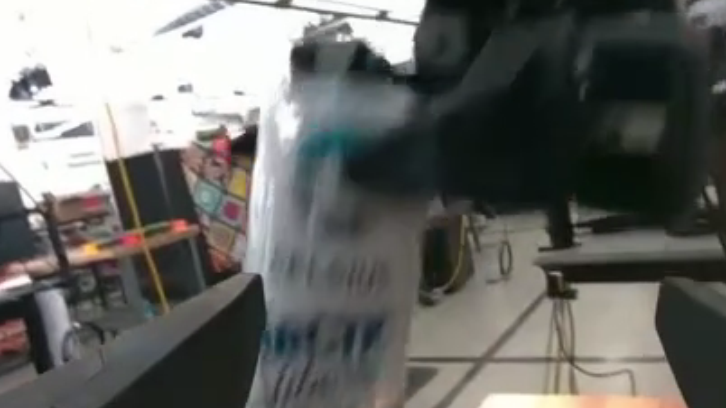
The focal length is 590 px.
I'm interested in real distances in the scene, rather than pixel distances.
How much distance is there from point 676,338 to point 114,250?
13.978 feet

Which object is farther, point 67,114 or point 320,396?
point 67,114

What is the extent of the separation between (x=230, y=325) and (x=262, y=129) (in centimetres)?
10.1

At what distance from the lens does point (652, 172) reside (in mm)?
169

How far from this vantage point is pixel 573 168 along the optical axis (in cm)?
18.0

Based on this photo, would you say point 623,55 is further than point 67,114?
No

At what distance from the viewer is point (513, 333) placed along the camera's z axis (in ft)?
11.453

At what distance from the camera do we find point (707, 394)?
0.087 metres

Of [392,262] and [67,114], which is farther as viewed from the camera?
[67,114]

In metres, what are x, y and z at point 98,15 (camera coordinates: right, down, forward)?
(-1.994, -1.433, 4.573)

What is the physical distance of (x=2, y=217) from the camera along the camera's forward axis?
3.064 metres

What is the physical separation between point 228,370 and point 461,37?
0.173 meters

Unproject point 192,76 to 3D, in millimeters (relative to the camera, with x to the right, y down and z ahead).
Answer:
(-1414, -1067, 5007)

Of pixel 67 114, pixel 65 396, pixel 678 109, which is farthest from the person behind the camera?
pixel 67 114

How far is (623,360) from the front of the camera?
2.761 metres

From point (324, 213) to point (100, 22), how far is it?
505.7 centimetres

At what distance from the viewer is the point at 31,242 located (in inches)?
125.05

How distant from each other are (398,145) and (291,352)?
6.8 cm

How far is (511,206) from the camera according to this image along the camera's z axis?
0.607 ft

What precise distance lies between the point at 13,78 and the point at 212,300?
506.4 centimetres

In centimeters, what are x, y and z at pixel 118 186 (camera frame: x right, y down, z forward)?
(-184.8, -13.2, 460.0)

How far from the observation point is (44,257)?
10.590 ft

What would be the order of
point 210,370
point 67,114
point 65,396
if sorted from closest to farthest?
point 65,396, point 210,370, point 67,114
